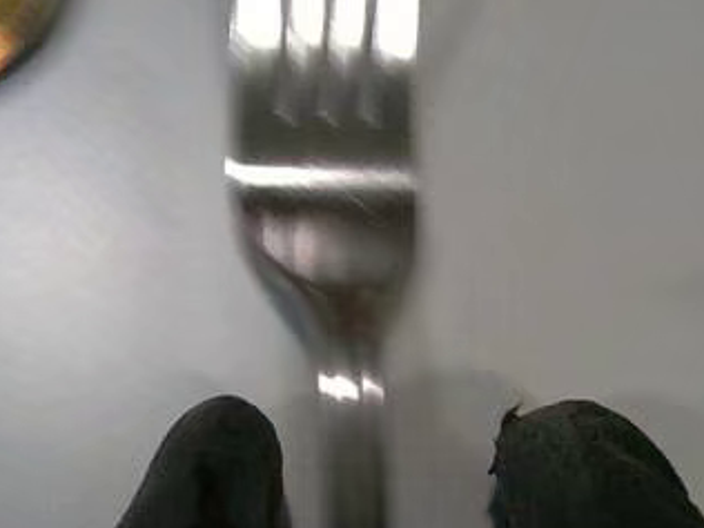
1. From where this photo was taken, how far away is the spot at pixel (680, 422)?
10.7cm
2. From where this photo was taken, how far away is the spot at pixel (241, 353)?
11.1cm
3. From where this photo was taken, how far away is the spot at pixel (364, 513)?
9.9cm
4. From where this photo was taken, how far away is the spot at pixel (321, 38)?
12.2cm
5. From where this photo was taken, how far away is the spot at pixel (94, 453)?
10.6cm
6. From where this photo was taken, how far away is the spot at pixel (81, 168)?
12.0cm
